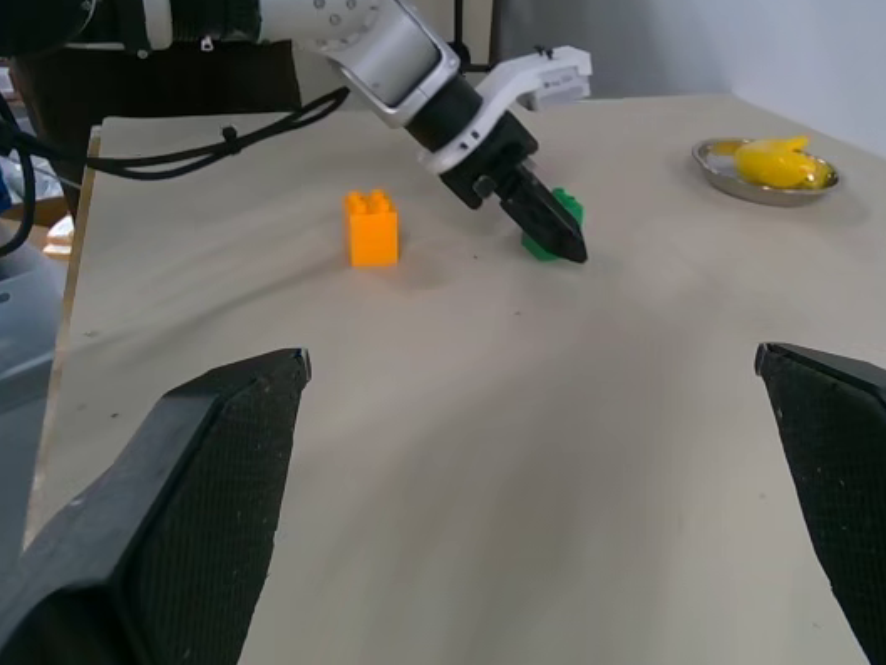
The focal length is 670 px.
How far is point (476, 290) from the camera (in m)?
0.418
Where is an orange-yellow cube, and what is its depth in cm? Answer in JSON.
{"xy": [369, 215], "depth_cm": 41.7}
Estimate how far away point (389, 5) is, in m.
0.364
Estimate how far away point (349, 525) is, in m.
0.258
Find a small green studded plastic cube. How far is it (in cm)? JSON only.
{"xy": [570, 203], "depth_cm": 45.1}
